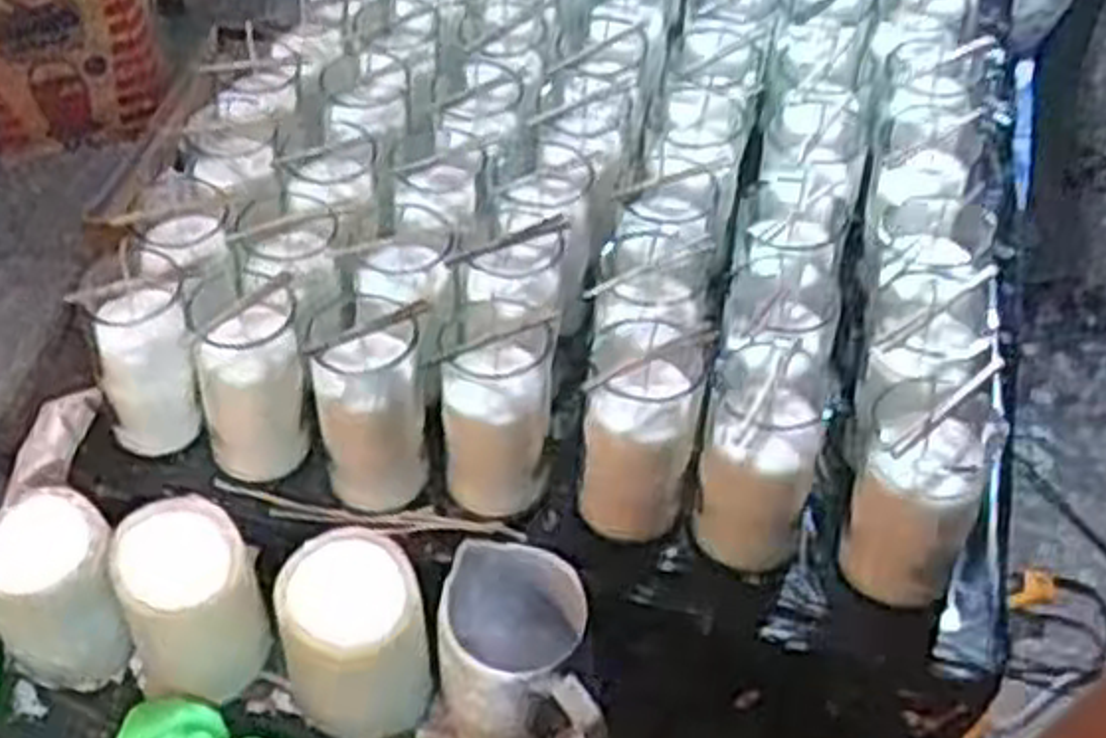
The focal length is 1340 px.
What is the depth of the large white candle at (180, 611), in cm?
81.5
